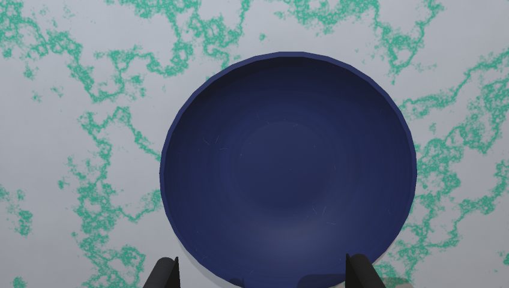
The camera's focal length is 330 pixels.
With respect to the gripper tips, the lateral displacement of the bowl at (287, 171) is 2.2 centimetres to the right.
Depth-wise, along the approach, the bowl lies in front of the fingers by 14.5 centimetres.
Lining up the fingers on the spot at (327, 134) means moving them 5.2 centimetres to the right and 2.9 centimetres up.
